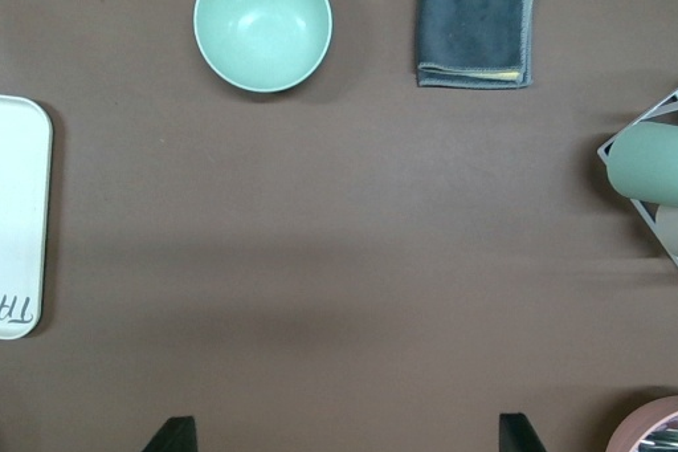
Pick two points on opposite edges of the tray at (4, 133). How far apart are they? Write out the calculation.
Actual span: about 26.5 cm
Edges: (3, 96), (3, 338)
Apparent span = 338 - 96 = 242 px
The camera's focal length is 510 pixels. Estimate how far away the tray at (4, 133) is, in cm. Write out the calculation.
Distance from the camera = focal length * actual span / apparent span = 510 * 26.5 / 242 = 55.8 cm
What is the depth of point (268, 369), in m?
0.580
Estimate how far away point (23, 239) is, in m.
0.560
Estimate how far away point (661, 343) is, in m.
0.585
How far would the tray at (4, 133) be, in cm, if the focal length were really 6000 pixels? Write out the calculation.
Distance from the camera = focal length * actual span / apparent span = 6000 * 26.5 / 242 = 657.0 cm
